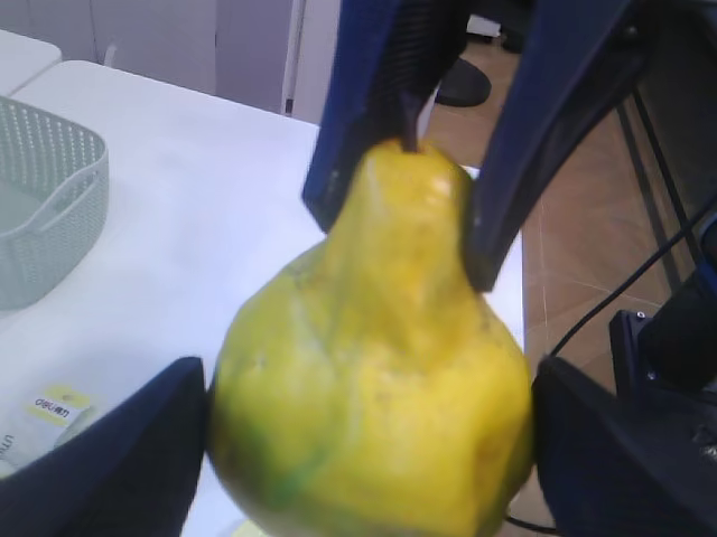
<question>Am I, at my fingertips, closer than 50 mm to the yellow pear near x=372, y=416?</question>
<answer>yes</answer>
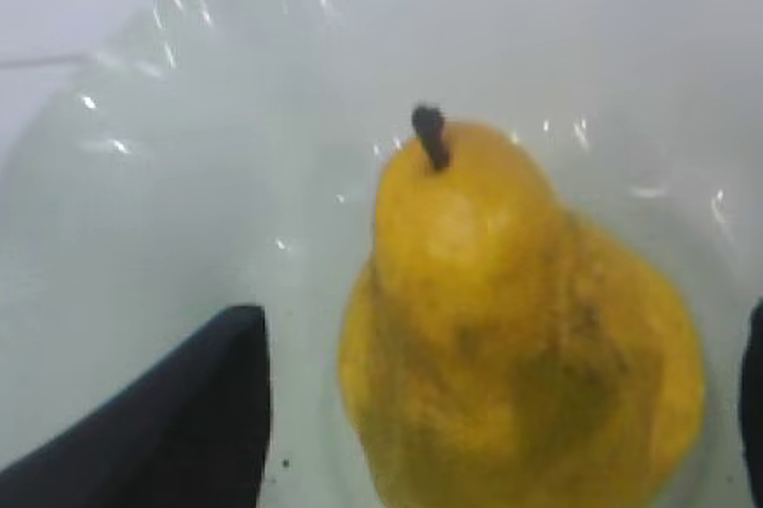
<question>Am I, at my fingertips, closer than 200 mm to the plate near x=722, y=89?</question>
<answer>yes</answer>
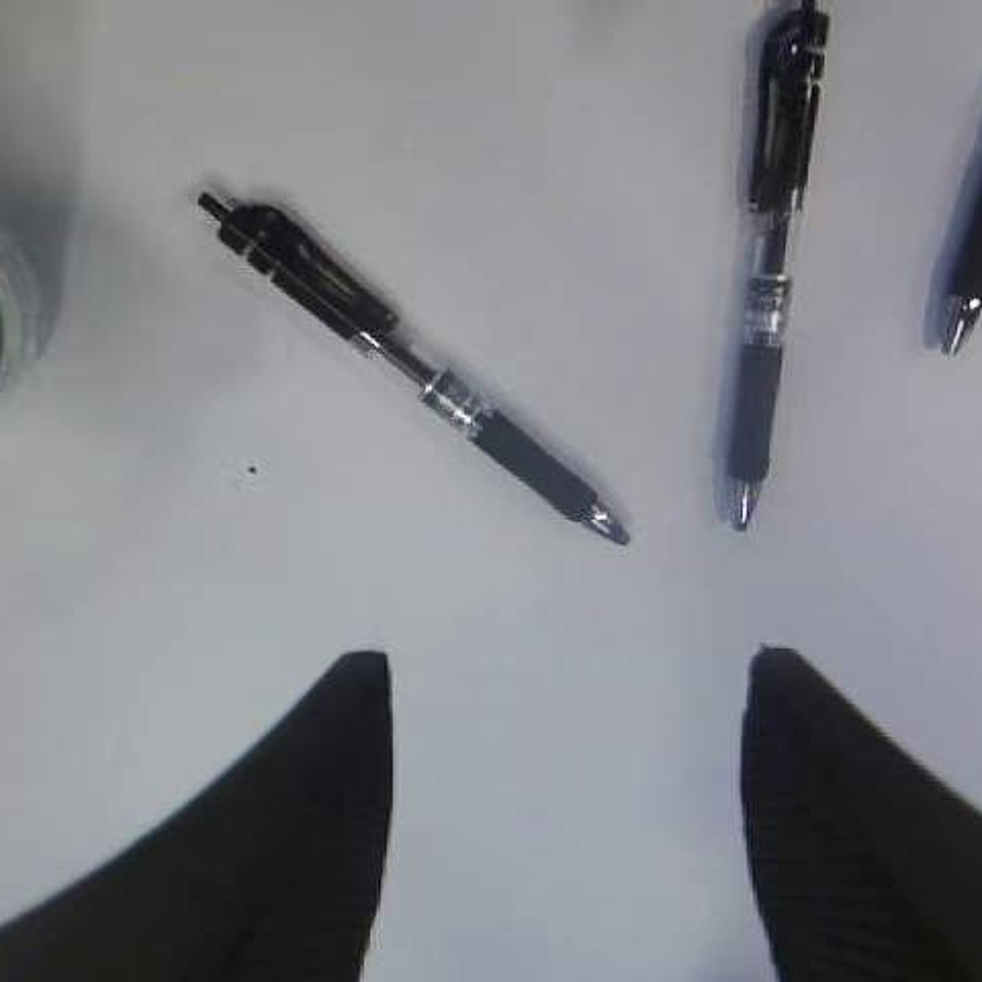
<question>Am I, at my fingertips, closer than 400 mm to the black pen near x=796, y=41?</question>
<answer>yes</answer>
